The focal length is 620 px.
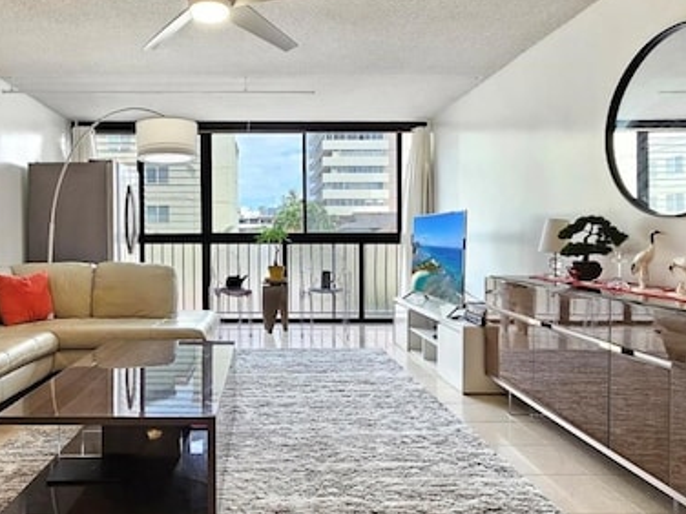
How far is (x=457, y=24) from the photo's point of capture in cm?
412

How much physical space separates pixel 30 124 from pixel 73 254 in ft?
4.44

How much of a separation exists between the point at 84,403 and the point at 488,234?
4049mm

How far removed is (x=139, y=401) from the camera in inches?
91.2

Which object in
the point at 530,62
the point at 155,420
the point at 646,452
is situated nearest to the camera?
the point at 155,420

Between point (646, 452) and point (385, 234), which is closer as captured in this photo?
point (646, 452)

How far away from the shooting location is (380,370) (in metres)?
4.86

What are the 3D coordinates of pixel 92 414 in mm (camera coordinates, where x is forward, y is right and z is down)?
(2090, -891, 563)

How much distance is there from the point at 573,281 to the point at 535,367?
503 mm

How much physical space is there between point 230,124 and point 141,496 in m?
5.48

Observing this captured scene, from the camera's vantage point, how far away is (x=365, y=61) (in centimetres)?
486

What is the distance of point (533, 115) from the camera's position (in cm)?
464

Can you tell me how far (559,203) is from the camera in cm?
421

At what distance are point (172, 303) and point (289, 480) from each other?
8.28 feet

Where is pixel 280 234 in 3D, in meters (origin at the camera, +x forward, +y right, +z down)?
(6.95, -0.72, -0.26)

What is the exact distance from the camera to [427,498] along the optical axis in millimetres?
2547

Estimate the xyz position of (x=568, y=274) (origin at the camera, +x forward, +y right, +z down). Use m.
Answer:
(3.78, 1.27, 0.10)

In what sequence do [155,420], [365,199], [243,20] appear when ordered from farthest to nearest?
[365,199] → [243,20] → [155,420]

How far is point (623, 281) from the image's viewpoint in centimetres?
347

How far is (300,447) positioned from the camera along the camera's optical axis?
3063 mm

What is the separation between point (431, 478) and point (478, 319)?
181 centimetres

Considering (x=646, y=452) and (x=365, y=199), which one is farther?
(x=365, y=199)

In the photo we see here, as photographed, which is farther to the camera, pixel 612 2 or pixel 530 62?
pixel 530 62
